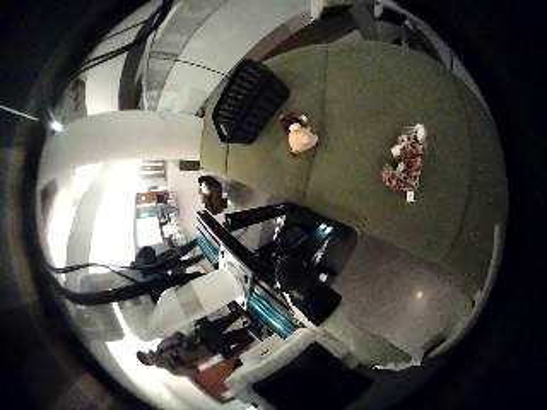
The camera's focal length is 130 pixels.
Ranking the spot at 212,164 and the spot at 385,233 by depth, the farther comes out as the spot at 212,164.
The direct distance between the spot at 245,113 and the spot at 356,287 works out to 131.4cm.
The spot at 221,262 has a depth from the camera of 36.7cm.
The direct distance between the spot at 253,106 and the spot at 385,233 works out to 62.9cm.
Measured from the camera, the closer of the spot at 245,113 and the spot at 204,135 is the spot at 245,113.
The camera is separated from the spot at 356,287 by 75.9cm.
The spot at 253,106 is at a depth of 41.6cm.
